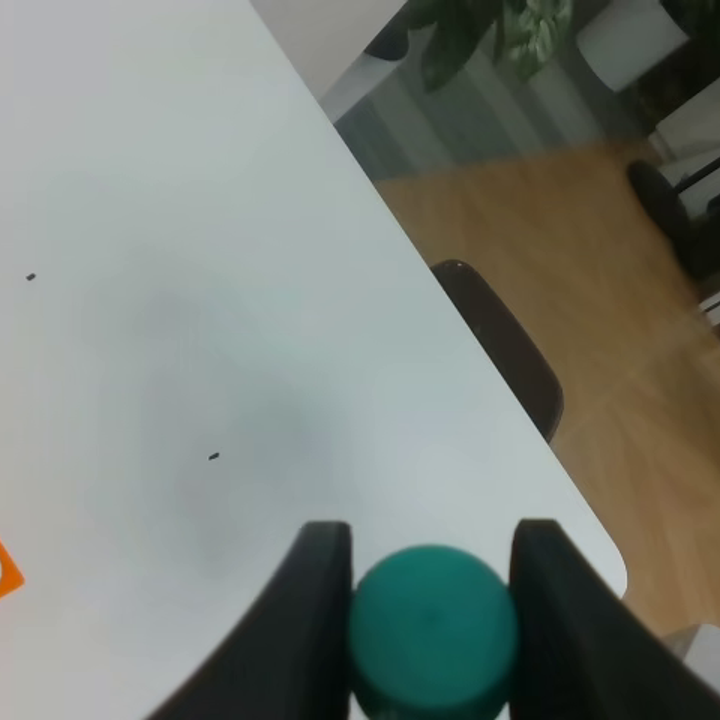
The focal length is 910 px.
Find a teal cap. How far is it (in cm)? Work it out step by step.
Location: (432, 626)
Endpoints: (348, 633), (516, 633)
Apparent size = 516 - 348 = 168 px
True size ≈ 1.9 cm
Distance from the camera = focal length · true size / apparent size = 910 · 1.9 / 168 = 10.3 cm
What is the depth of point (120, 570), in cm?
41.2
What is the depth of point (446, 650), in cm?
10.0
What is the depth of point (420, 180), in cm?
245.8
